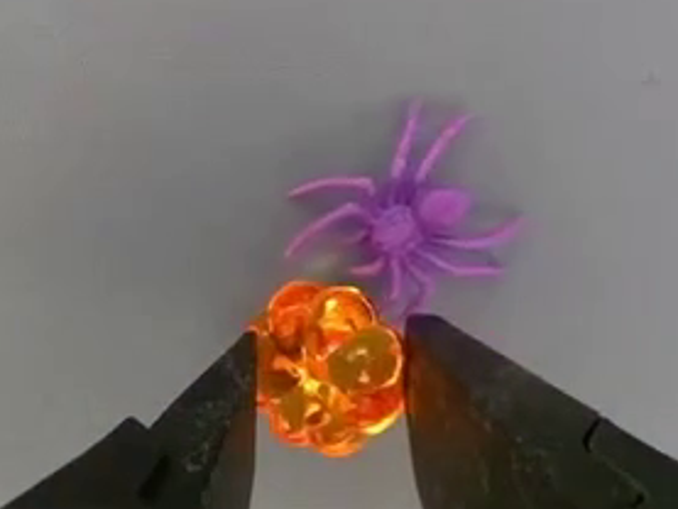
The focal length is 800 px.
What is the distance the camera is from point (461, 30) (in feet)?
0.383

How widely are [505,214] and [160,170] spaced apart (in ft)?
0.172

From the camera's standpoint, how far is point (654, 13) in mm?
121

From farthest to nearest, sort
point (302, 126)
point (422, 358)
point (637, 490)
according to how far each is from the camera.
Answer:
point (302, 126) → point (422, 358) → point (637, 490)

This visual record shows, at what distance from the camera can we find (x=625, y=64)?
0.122m

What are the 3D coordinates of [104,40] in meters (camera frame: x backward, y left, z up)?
(-0.108, 0.033, 0.030)

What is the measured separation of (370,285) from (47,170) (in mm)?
51

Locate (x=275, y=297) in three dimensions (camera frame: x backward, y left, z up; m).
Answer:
(-0.116, 0.010, -0.006)

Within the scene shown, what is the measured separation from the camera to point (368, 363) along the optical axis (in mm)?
104

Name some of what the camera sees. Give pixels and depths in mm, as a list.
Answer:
- orange pumpkin trinket [331,368]: 103 mm
- purple spider [409,226]: 120 mm

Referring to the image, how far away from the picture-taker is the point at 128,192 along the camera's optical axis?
0.113 meters

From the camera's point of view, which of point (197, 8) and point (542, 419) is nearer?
point (542, 419)

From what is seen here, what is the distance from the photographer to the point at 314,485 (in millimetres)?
128

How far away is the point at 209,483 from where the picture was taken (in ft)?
0.217

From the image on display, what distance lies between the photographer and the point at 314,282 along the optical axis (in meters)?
0.119

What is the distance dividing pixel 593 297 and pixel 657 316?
0.011 metres

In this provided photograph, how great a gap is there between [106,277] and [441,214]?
51 millimetres

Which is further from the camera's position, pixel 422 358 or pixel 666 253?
pixel 666 253
